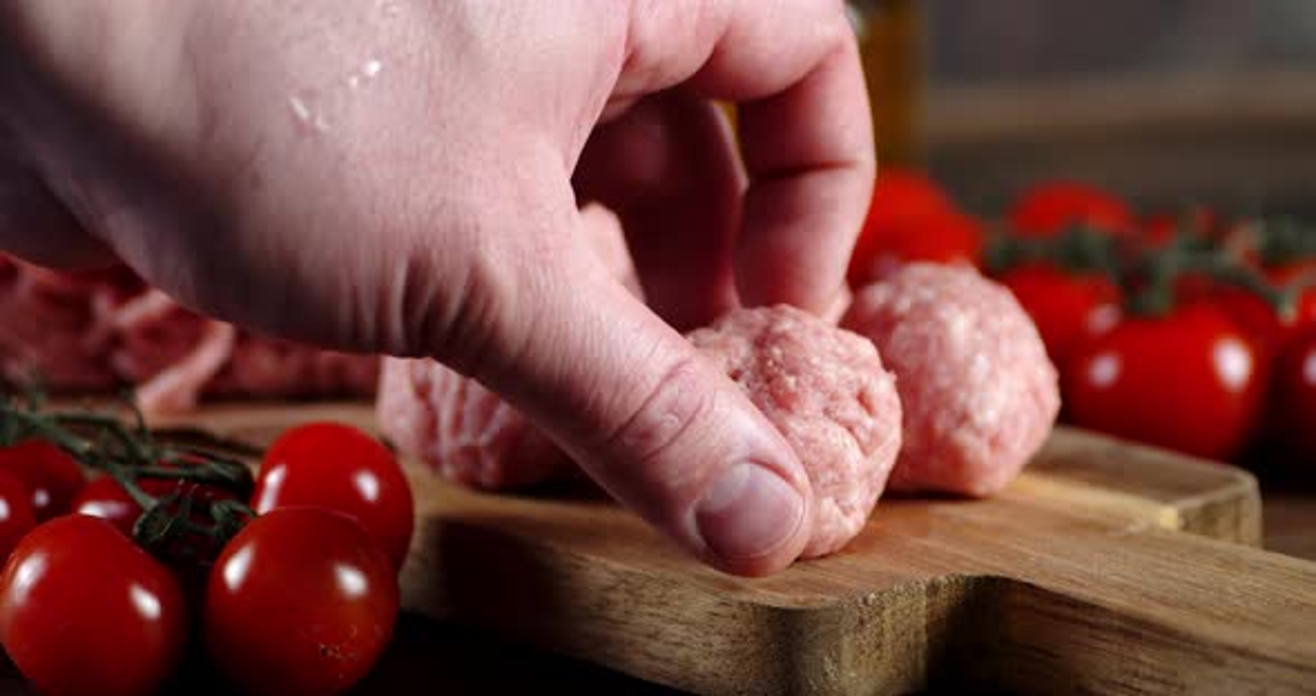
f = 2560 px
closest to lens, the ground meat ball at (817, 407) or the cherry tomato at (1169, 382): ground meat ball
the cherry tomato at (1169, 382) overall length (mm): 37
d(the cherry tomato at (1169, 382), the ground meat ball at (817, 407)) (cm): 13
